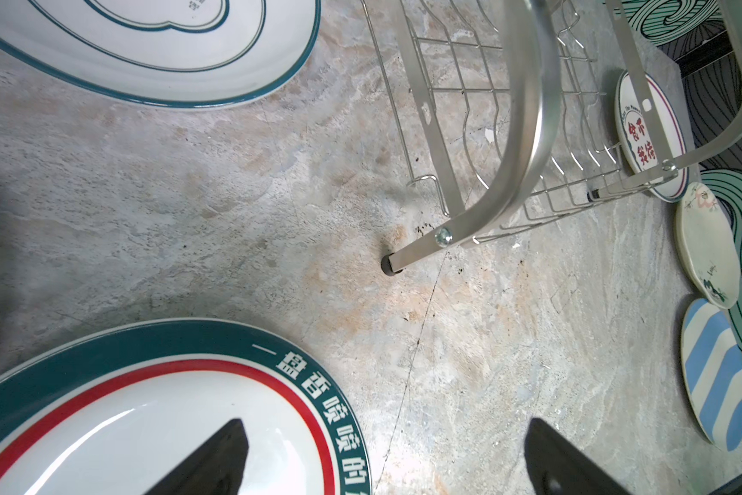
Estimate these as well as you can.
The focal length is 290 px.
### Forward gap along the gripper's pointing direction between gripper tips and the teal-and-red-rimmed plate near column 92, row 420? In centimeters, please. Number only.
3.4

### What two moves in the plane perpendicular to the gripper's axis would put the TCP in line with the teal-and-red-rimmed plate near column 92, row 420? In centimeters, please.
left by 14.1; down by 3.8

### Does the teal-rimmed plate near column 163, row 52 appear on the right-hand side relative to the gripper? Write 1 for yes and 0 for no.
0

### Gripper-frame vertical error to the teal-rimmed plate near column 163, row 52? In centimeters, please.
up by 11.6

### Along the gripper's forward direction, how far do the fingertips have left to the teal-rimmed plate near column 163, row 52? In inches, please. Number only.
5.9

